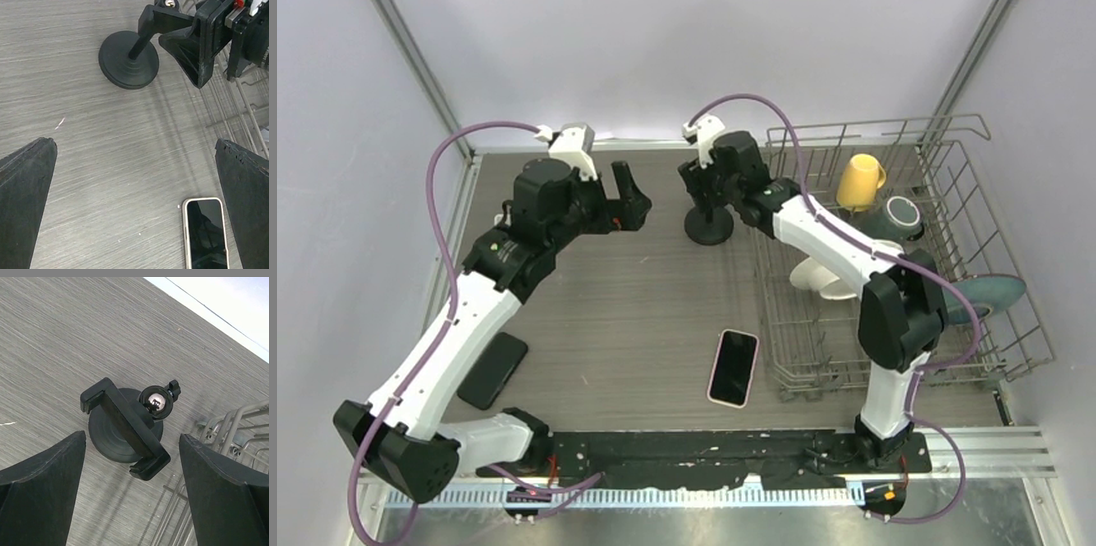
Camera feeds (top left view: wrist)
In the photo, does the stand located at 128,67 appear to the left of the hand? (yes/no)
yes
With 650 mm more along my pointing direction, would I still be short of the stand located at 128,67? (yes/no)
no
